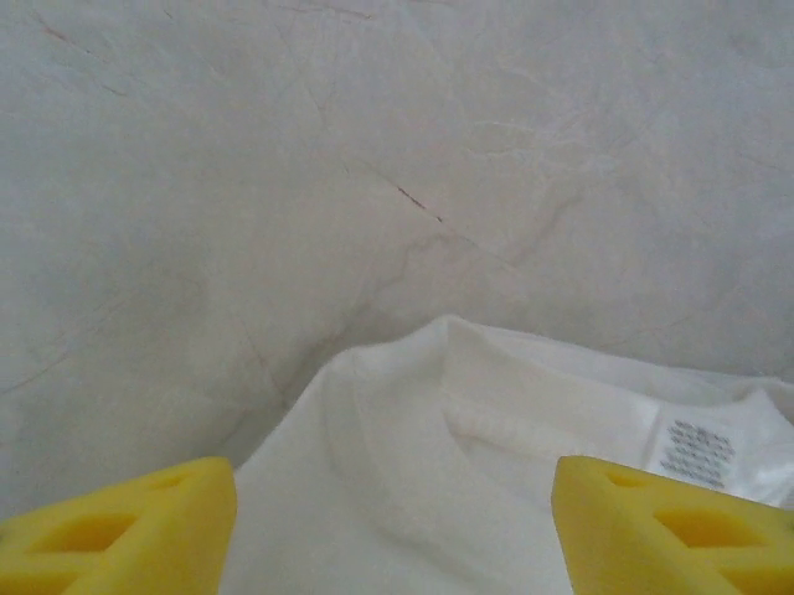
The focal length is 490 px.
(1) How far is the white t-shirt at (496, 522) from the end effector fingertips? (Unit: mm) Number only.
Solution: 66
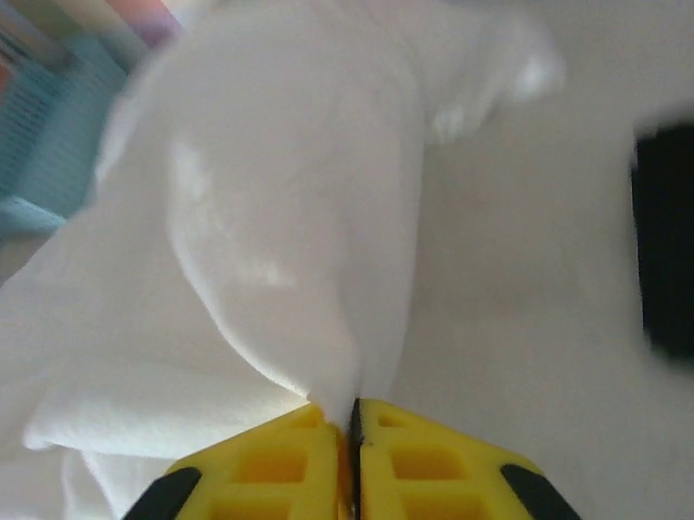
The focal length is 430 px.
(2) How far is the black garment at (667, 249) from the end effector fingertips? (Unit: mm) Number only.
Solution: 254
